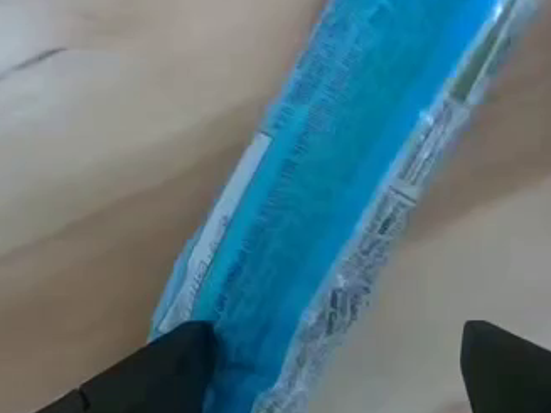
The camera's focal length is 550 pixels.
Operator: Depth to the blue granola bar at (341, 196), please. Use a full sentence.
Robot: The camera sees the blue granola bar at (341, 196) at a depth of 10 centimetres.
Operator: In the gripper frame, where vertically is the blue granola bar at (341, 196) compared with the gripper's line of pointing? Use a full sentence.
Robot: The TCP, moving up or down in the tool frame to center on the blue granola bar at (341, 196), needs to go 3 centimetres up.
